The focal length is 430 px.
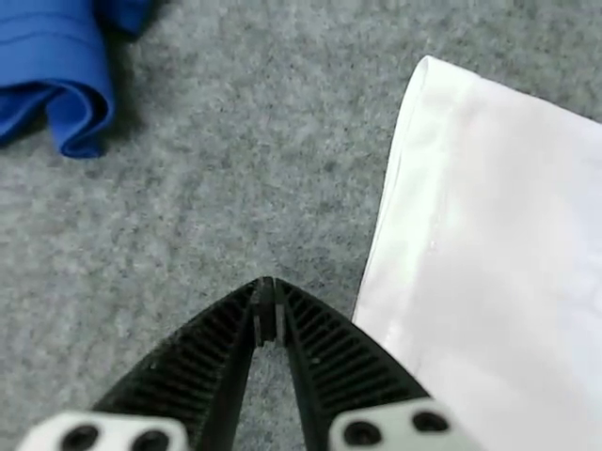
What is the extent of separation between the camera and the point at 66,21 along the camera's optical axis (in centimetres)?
15.3

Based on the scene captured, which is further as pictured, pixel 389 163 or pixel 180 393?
pixel 389 163

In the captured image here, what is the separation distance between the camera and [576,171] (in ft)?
0.569

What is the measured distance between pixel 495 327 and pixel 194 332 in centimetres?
12.2

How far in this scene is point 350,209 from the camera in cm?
17.4

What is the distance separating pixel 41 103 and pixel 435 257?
16.1 cm

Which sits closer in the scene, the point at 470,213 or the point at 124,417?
the point at 124,417

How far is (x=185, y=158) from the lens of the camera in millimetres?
171

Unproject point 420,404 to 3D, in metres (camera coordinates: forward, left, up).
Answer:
(0.080, -0.025, -0.034)

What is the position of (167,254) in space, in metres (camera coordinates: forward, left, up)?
(0.170, 0.048, -0.014)

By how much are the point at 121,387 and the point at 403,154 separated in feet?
0.437

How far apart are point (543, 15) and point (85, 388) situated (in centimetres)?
24.3

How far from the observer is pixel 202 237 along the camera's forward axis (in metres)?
0.171

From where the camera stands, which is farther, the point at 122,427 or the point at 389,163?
the point at 389,163

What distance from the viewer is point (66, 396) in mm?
167

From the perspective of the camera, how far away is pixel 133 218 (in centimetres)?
16.9

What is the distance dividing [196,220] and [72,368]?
75 mm

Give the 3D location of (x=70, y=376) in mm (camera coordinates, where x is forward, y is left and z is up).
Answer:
(167, 85, -61)

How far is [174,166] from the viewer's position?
6.74 inches

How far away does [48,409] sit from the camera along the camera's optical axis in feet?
0.546
